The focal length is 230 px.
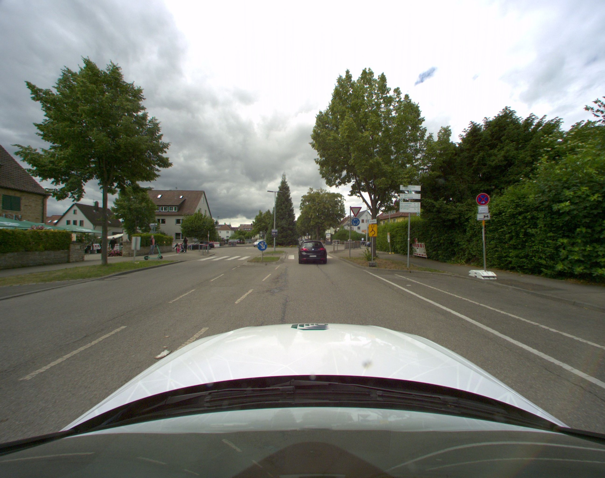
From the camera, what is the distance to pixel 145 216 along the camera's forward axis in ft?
135

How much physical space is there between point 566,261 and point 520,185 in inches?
118

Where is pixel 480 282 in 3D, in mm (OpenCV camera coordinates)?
(5748, 1464, 7505)

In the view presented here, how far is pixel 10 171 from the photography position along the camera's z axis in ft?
77.4

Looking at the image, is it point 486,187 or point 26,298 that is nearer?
point 26,298

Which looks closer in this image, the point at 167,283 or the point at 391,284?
the point at 391,284

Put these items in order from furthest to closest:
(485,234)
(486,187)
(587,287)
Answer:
(486,187)
(485,234)
(587,287)

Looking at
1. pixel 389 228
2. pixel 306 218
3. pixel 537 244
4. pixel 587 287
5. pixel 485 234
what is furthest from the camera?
pixel 306 218

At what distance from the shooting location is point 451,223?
1196 centimetres

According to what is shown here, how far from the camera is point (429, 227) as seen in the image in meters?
14.0

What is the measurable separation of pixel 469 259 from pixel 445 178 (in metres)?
4.51

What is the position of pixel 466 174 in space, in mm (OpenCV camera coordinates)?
(8329, -3252, 11779)

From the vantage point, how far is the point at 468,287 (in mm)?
6778

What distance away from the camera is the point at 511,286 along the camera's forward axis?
6554 millimetres

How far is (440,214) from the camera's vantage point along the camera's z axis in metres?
11.2

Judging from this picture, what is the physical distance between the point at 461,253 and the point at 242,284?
1144 cm

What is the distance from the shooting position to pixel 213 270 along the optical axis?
11110 mm

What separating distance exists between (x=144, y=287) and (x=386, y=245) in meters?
18.6

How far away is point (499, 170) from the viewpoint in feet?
39.8

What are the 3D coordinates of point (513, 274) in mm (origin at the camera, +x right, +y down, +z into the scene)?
(7633, 1329, 8368)

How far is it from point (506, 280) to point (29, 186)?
40.3 metres

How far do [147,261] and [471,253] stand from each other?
750 inches
